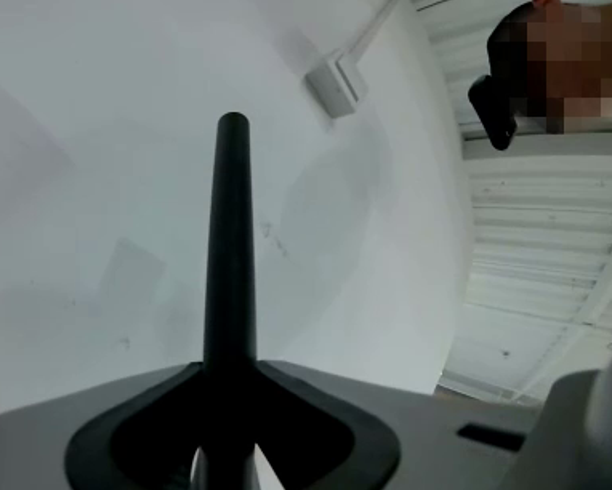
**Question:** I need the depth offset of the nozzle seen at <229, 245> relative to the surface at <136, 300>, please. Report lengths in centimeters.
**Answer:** -7.8 cm

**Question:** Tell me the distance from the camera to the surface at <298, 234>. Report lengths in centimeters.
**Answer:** 33.7 cm

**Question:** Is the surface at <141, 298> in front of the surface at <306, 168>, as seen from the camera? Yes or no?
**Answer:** yes

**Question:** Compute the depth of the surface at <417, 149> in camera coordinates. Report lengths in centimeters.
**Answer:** 73.1 cm

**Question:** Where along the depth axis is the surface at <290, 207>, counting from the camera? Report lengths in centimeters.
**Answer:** 32.1 cm

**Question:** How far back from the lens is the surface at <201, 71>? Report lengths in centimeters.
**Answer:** 21.0 cm

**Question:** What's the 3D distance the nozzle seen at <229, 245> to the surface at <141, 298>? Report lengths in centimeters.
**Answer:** 14.9 cm

